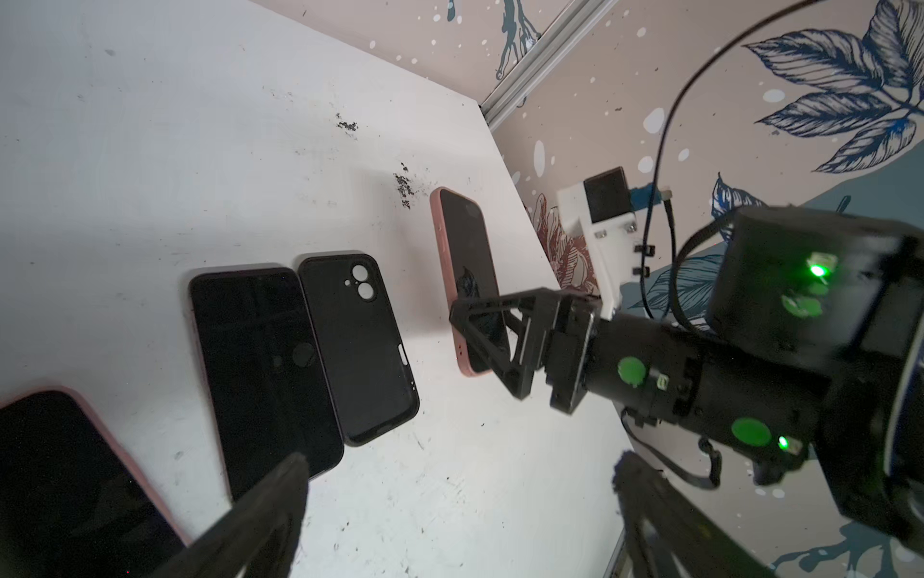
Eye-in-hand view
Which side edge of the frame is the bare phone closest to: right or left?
Left.
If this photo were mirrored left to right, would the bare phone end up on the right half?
Yes.
